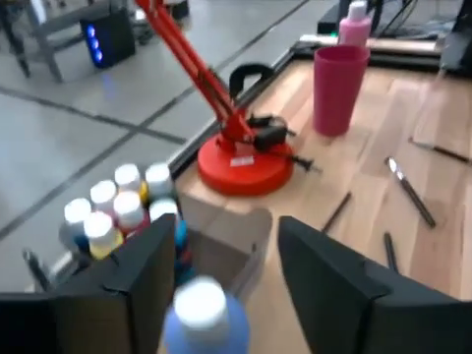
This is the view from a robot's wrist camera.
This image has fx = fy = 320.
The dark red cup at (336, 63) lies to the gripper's right.
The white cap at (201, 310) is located 6.5 cm from the end effector's fingertips.
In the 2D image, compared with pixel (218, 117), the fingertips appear lower.
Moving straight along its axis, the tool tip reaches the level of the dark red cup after 38.3 cm.
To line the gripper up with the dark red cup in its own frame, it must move 5.7 cm up.
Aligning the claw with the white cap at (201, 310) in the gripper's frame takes 1.0 cm left and 5.8 cm down.
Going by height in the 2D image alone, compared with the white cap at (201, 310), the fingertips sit higher.
